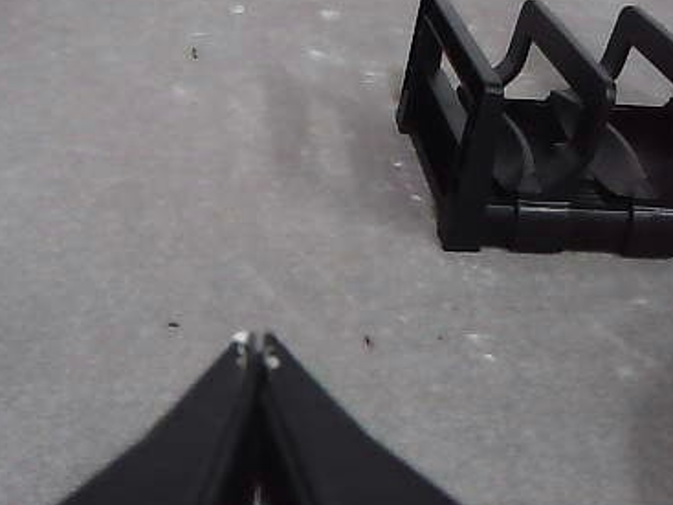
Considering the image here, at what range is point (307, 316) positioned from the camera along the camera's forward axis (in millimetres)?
323

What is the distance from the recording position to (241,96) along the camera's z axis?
1.514 ft

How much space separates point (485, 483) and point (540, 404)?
0.04 meters

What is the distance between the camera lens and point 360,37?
1.817 ft

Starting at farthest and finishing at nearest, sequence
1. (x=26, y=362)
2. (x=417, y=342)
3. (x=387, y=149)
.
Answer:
(x=387, y=149)
(x=417, y=342)
(x=26, y=362)

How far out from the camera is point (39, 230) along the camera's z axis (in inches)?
13.36

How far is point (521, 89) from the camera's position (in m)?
0.52

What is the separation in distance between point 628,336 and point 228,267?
0.16 metres

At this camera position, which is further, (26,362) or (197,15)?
(197,15)

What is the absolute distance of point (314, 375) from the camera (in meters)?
0.30

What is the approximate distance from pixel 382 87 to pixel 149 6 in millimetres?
179

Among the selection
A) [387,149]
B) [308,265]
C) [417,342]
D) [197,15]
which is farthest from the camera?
[197,15]

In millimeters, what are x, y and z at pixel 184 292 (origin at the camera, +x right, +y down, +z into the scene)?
(-59, 16, 322)

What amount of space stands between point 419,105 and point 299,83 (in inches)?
3.24

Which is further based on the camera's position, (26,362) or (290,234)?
(290,234)

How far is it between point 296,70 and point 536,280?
211 mm

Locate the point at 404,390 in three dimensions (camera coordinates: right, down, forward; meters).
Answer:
(0.023, 0.048, 0.301)

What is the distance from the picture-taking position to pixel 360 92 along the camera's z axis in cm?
48.6

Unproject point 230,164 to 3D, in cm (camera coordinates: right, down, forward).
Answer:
(-5.2, -4.3, 40.3)

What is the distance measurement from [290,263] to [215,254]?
3.2 centimetres

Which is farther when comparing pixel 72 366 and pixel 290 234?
pixel 290 234

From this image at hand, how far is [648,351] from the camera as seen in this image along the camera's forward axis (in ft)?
1.10

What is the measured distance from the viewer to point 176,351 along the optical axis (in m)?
0.30
